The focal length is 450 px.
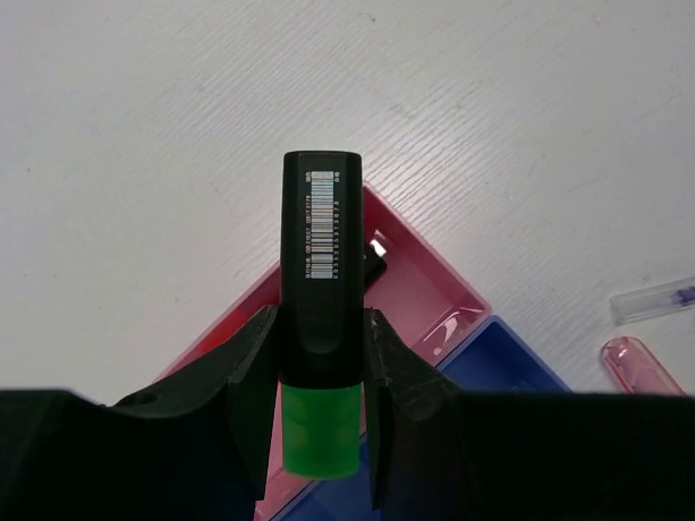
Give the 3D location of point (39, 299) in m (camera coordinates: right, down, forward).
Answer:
(-0.189, 0.024, 0.266)

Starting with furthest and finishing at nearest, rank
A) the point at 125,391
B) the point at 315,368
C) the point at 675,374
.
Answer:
the point at 125,391 > the point at 675,374 > the point at 315,368

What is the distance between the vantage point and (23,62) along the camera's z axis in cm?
28.1

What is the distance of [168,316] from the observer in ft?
0.847

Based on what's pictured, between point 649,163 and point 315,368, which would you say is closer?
point 315,368

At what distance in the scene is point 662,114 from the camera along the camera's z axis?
9.67 inches

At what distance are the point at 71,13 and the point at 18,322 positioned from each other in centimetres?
19.9

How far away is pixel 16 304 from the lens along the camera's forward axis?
267 mm

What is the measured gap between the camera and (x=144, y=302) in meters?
0.260

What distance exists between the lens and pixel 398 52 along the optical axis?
0.857 ft

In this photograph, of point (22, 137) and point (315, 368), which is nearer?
point (315, 368)

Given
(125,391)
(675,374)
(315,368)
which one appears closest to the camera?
(315,368)

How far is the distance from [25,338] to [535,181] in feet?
1.033

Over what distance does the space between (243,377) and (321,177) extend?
6.9 centimetres

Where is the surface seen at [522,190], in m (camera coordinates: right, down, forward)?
(0.097, -0.039, 0.248)

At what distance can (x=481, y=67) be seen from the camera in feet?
0.841

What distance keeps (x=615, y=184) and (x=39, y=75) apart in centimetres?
35.3

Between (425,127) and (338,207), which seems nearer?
(338,207)

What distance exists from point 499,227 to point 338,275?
14.4cm

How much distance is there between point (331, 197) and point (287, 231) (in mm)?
17

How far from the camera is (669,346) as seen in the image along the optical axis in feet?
0.770

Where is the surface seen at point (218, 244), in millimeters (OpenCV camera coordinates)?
(-76, -10, 260)

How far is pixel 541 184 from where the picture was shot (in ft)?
0.813
